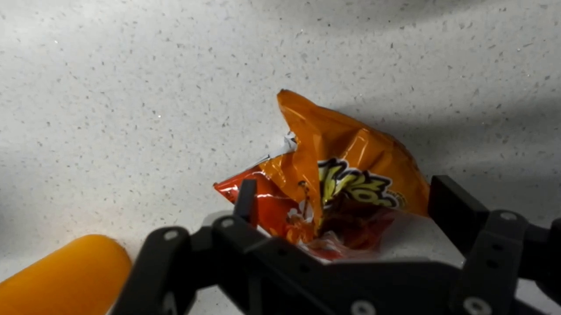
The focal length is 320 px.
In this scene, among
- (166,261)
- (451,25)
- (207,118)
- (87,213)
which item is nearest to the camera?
(166,261)

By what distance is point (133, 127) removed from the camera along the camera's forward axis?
23.5 centimetres

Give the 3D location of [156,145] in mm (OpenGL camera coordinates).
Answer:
(-94, 7, -236)

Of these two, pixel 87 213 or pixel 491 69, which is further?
pixel 87 213

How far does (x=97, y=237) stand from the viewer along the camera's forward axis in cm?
26.7

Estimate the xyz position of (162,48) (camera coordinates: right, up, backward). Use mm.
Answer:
(-80, 70, -213)

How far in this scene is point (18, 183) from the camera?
0.874 feet

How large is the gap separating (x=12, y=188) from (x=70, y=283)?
0.11 m

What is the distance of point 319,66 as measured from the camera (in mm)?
202

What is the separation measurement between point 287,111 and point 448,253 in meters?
0.16

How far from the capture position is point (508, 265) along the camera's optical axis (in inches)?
3.19

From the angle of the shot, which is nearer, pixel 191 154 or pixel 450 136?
pixel 450 136

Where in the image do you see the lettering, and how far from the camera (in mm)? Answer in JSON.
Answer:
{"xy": [357, 186], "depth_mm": 161}

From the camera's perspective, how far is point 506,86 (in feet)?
0.62

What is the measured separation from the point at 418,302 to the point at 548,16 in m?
0.19

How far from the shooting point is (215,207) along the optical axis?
24.5 centimetres

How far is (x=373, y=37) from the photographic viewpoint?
19.2 centimetres

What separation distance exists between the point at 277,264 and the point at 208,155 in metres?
0.16
